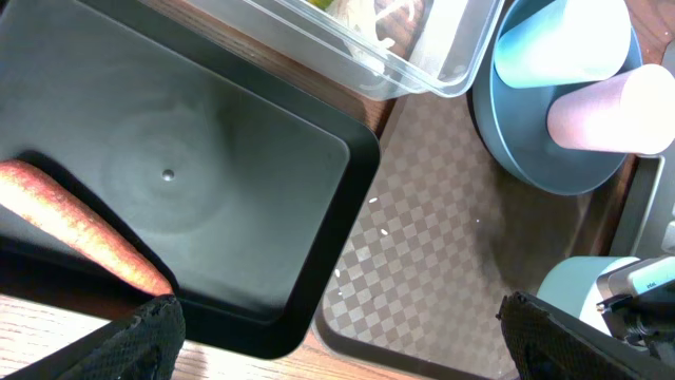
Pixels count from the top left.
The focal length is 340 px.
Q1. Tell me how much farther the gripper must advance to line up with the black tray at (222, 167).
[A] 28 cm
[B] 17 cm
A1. [B] 17 cm

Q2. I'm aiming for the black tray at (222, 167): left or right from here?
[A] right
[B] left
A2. [B] left

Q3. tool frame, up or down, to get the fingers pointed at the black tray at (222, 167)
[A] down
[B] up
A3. [A] down

